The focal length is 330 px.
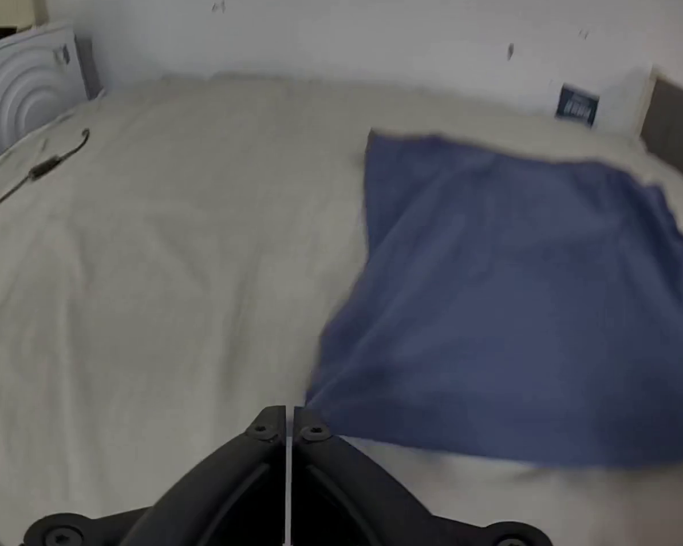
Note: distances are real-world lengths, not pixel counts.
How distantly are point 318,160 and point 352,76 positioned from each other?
29.61 inches

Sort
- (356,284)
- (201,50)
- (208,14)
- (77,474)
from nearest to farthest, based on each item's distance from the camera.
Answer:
1. (77,474)
2. (356,284)
3. (208,14)
4. (201,50)

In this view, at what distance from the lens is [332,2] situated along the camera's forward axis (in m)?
0.790

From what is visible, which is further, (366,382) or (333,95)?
(333,95)

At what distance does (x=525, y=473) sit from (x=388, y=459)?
0.095 metres

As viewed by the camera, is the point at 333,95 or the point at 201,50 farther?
the point at 201,50

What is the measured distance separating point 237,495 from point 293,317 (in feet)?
0.574

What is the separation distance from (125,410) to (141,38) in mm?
1356

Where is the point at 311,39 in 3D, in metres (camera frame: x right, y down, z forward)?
(-0.074, -0.758, 0.882)

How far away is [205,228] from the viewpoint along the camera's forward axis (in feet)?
0.979

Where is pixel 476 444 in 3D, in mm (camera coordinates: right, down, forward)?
(86, 105, 176)

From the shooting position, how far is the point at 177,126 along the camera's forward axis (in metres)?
0.507

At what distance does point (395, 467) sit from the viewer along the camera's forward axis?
16.6 cm

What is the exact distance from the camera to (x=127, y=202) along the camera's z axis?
0.326 meters

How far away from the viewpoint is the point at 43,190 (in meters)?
0.346

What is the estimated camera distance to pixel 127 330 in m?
0.209

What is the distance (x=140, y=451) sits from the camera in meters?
0.151

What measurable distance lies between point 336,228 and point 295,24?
0.939 m

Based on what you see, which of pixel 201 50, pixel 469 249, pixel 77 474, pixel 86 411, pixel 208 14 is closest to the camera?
pixel 77 474

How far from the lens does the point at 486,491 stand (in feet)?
0.513

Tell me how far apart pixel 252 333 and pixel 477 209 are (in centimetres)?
27.9

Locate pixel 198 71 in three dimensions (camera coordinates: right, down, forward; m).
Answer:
(-0.501, -0.746, 0.968)

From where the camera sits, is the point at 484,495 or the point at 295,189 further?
the point at 295,189
